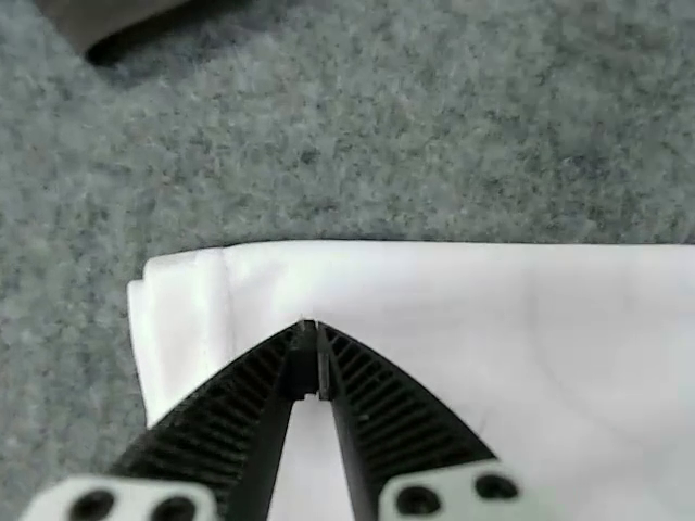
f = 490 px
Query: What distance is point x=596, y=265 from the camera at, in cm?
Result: 13.0 centimeters
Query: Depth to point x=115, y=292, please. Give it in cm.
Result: 13.1 centimeters
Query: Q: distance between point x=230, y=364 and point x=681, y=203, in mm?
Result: 122 millimeters
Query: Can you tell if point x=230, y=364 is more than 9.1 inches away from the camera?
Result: nope
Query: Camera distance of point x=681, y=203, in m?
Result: 0.131 meters
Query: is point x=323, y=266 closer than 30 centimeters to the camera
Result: yep
